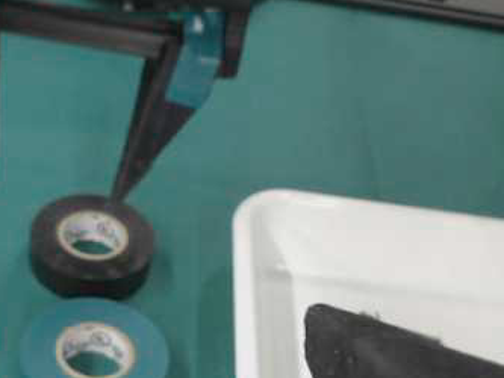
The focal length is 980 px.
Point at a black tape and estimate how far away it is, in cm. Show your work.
Position in the image: (77, 224)
Edge pixels: (30, 244), (153, 248)
Apparent span = sqrt((153 - 30)^2 + (248 - 244)^2) = 123 px
True span ≈ 6.2 cm
Depth = focal length * true span / apparent span = 980 * 6.2 / 123 = 49.4 cm
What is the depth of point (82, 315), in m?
0.471
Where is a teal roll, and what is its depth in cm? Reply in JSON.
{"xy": [94, 357], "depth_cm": 47.5}
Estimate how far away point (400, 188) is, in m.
0.611
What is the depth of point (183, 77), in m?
0.376
